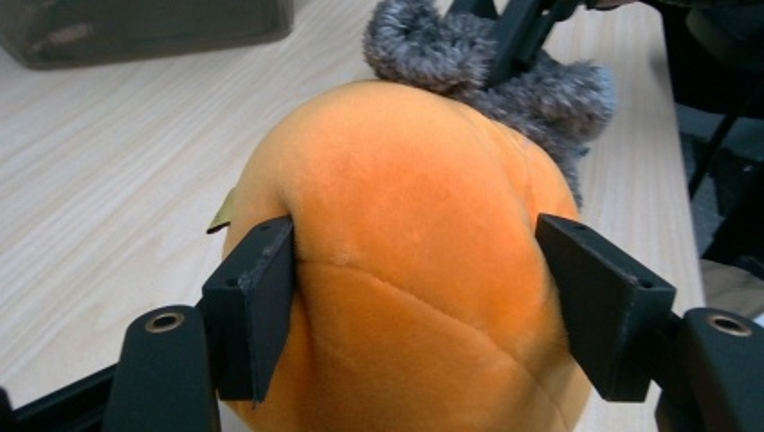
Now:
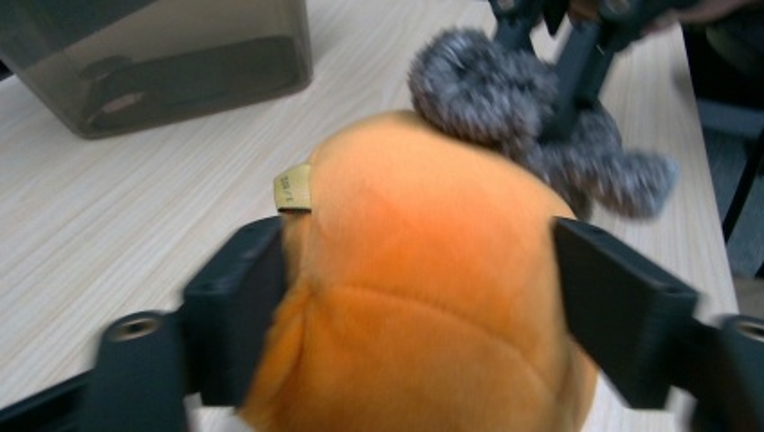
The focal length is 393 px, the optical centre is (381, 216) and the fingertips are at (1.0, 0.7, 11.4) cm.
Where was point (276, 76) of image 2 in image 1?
[253, 20]
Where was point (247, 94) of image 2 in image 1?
[221, 37]
